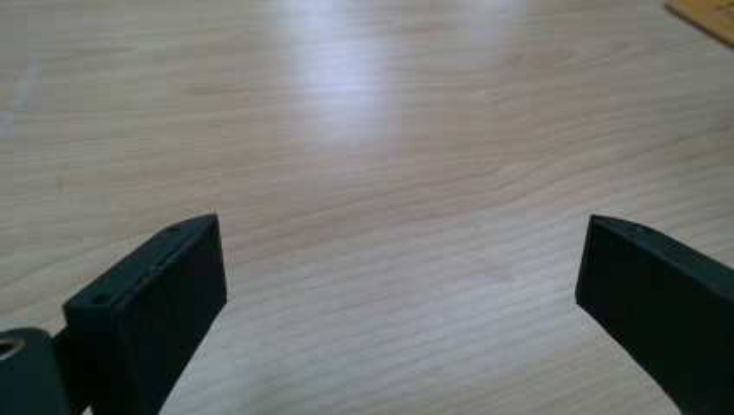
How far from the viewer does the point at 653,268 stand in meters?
0.068

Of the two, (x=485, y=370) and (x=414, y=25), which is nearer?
(x=485, y=370)

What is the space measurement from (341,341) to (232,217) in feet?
0.235

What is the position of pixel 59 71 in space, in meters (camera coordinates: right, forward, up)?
(-0.176, 0.214, 0.078)

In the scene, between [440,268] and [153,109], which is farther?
[153,109]

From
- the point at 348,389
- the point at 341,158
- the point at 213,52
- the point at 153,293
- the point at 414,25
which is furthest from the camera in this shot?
the point at 414,25

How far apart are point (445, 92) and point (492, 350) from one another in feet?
0.496

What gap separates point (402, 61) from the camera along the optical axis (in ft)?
0.798

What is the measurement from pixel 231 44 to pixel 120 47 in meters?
0.067

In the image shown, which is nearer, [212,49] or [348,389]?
[348,389]

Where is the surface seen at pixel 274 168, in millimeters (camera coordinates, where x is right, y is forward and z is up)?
(-44, 180, 19)

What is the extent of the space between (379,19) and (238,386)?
0.832 feet

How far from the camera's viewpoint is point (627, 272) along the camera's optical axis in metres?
0.073

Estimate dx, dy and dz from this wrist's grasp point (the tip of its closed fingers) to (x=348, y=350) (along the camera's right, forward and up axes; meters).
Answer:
(-0.016, 0.019, -0.043)

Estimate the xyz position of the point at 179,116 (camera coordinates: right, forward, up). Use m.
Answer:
(-0.099, 0.198, 0.048)

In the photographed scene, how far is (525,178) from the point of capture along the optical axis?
188 millimetres

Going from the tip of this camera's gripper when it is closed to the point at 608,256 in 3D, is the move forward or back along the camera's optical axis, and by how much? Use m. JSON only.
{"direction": "back", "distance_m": 0.036}

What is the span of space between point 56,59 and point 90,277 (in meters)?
0.159

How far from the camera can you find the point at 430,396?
0.410 ft

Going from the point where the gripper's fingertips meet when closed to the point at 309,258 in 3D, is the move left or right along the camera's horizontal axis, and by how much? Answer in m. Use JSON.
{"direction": "left", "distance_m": 0.033}

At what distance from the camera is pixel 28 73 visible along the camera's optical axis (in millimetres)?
211

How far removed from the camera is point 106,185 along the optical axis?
167mm

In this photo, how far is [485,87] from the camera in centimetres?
23.2

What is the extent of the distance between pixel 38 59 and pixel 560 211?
0.300 metres

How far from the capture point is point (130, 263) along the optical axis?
6.5cm

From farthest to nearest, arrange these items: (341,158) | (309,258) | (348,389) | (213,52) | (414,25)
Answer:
(414,25) → (213,52) → (341,158) → (309,258) → (348,389)

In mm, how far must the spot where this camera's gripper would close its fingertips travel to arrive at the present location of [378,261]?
43
